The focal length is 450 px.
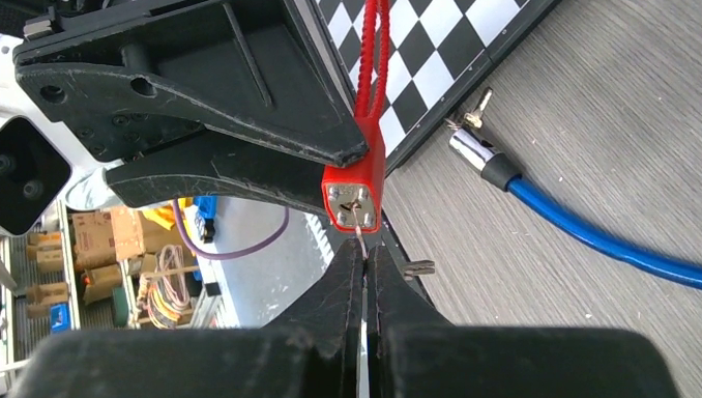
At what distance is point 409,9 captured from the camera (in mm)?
390

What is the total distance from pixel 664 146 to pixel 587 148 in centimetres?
4.6

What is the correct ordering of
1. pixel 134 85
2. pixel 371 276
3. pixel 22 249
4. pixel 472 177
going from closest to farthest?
1. pixel 371 276
2. pixel 134 85
3. pixel 472 177
4. pixel 22 249

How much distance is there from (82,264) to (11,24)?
3.958m

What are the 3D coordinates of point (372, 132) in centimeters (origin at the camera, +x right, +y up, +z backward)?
(0.8, 2.4, -16.1)

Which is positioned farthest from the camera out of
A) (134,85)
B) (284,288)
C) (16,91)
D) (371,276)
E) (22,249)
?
(22,249)

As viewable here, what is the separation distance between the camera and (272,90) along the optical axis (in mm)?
165

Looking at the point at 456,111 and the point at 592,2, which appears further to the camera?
the point at 456,111

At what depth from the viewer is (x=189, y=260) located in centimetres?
284.1

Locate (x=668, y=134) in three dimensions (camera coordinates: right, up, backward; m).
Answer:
(0.185, 0.038, -0.249)

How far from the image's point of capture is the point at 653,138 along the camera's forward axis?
255 mm

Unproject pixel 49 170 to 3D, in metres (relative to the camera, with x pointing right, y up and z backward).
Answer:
(-0.138, 0.013, -0.211)

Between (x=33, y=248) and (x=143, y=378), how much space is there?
4382 mm

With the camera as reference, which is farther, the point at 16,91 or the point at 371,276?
the point at 16,91

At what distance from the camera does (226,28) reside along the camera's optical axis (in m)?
0.177

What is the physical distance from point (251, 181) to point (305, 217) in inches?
16.00

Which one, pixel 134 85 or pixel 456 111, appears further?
pixel 456 111

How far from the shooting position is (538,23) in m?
0.307

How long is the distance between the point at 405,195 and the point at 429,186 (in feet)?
0.113

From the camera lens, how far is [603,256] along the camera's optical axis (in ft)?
0.933

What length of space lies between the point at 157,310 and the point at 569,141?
2.899 meters

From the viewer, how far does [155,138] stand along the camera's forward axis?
0.210 m

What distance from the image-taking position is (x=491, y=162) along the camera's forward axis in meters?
0.327
